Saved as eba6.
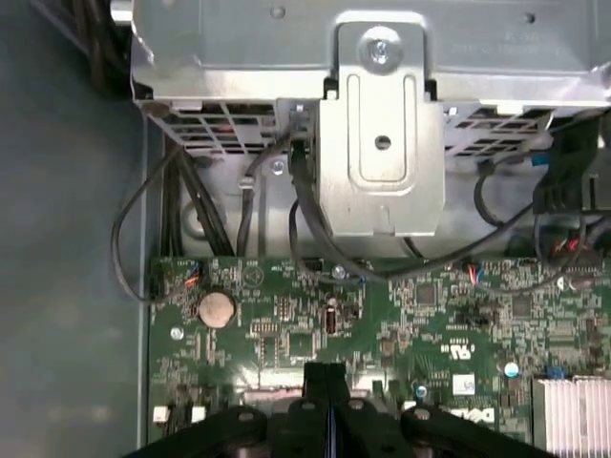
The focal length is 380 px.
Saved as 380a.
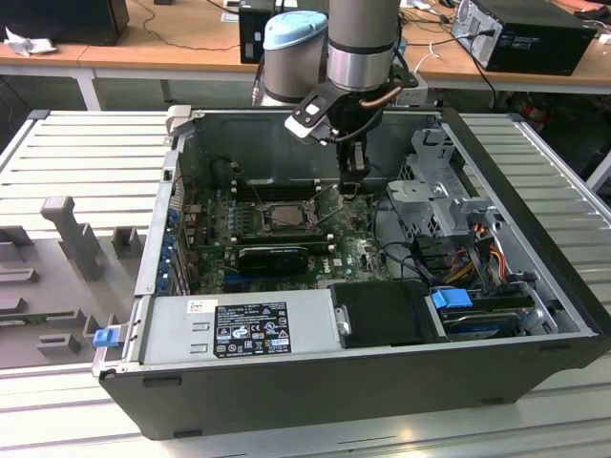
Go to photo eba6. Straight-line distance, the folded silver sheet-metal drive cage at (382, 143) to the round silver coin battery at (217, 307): 131 mm.
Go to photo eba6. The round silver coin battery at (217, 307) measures 20 mm across.
